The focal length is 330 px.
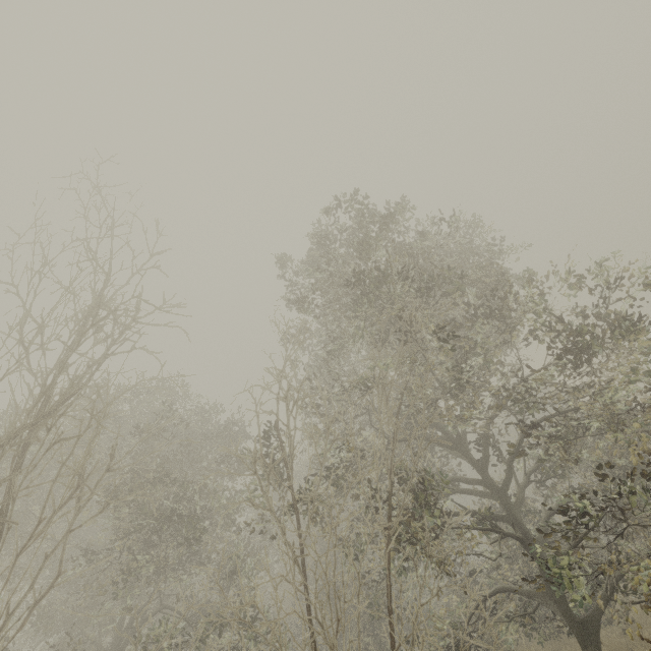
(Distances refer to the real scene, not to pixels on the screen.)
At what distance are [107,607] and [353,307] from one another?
1473 centimetres

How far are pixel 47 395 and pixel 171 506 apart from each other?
5035 millimetres

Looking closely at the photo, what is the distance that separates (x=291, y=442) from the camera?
275 inches

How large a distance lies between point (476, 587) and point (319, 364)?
11.9m

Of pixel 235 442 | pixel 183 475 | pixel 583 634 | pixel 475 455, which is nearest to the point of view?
pixel 583 634

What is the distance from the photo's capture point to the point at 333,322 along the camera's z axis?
10.5 metres

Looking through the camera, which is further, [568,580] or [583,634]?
[583,634]

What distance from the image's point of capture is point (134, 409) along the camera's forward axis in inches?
576

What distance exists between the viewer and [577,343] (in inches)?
296

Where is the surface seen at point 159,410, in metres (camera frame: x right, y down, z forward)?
(-8.08, 4.13, 15.81)

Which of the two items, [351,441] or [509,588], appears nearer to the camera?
[351,441]

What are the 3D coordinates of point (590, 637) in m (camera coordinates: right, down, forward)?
(6.14, 7.23, 7.55)

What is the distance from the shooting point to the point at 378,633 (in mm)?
13633

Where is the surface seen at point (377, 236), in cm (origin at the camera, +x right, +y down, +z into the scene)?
(138, -235, 859)

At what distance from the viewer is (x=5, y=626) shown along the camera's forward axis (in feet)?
17.0

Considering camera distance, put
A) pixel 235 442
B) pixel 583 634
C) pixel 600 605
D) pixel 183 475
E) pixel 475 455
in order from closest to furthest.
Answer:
pixel 600 605, pixel 583 634, pixel 183 475, pixel 235 442, pixel 475 455

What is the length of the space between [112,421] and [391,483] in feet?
40.1

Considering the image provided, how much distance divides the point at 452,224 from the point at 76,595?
18.4m

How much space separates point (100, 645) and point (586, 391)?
58.5ft

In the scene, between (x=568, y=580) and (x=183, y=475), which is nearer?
(x=568, y=580)

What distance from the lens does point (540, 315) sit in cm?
736

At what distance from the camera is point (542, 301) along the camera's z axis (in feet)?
22.7

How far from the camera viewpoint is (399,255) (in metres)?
9.10
